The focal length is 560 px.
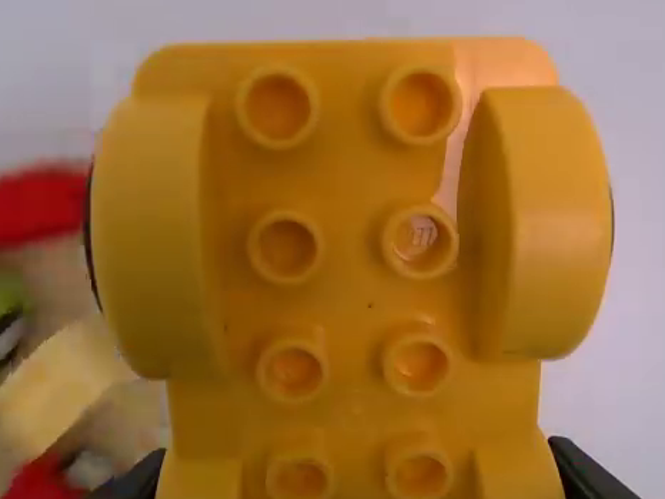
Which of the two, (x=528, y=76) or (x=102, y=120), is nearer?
(x=528, y=76)

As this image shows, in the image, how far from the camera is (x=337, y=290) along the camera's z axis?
74mm

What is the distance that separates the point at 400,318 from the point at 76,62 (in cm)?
23.8

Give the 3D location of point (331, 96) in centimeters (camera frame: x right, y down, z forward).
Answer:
(0.0, -1.9, 7.0)

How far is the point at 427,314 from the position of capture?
74mm

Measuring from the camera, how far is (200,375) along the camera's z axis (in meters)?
0.073

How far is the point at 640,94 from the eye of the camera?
0.812 feet

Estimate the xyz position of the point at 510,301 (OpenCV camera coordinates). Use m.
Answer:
(0.021, 0.006, 0.066)

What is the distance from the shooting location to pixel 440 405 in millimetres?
77

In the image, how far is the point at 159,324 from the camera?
6.6 centimetres

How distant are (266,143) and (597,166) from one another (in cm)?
3.9

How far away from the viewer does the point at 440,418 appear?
0.253 feet

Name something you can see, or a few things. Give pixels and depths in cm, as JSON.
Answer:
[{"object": "block", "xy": [350, 397], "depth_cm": 7.7}]

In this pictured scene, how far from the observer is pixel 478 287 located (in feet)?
0.239

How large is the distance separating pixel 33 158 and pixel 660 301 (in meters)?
0.291

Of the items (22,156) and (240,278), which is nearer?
(240,278)
